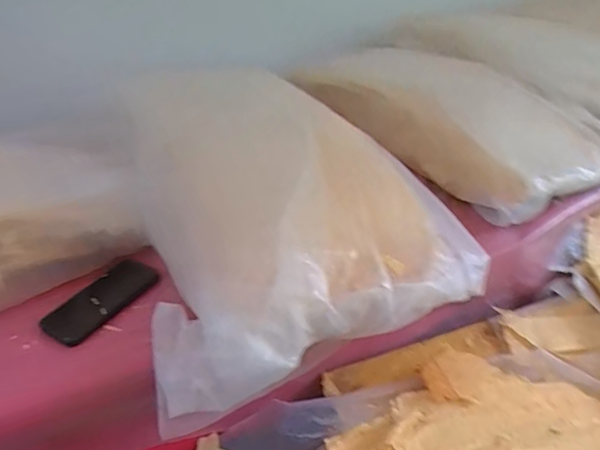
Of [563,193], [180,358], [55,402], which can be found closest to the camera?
[180,358]

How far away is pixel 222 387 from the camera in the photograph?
576 millimetres

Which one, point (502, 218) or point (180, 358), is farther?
point (502, 218)

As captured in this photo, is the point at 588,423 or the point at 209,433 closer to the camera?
the point at 588,423

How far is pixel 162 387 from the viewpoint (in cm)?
57.4

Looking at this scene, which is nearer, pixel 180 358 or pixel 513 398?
pixel 180 358

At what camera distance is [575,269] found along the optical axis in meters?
0.832

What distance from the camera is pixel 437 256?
26.09 inches

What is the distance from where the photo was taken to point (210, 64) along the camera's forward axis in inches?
34.36

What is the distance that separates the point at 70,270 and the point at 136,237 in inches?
4.25

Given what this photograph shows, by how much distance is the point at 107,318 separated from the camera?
2.326 feet

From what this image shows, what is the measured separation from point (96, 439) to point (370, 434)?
1.154 ft

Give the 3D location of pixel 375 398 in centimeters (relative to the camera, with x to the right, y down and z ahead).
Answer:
(10.2, 23.4, 68.0)

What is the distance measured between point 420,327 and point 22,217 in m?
0.612

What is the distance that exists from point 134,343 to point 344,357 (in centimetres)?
30.0

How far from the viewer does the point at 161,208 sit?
81.0 centimetres

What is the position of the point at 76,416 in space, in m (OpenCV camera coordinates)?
(-0.284, 0.243, 0.637)

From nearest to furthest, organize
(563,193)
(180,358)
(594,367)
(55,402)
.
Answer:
1. (180,358)
2. (55,402)
3. (594,367)
4. (563,193)

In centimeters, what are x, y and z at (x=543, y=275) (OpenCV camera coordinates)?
(40.7, 8.5, 84.0)

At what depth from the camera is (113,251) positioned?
798mm

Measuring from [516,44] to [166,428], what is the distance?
109.5cm

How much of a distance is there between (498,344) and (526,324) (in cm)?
6.5

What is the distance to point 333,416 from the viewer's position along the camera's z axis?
26.11 inches
